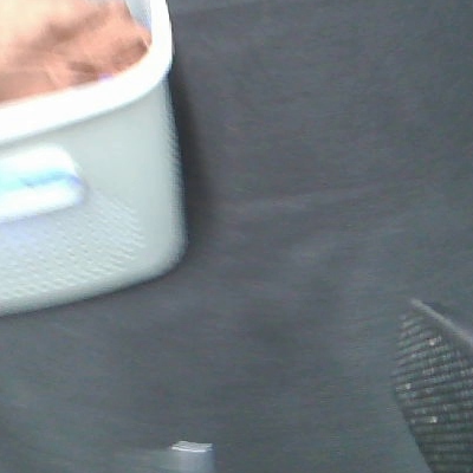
Would the horizontal pixel coordinate of the centre be larger than that of the towel at pixel (33, 40)? yes
To drop the towel at pixel (33, 40) out of the shot soonest, which way should the camera pan, left or right? right
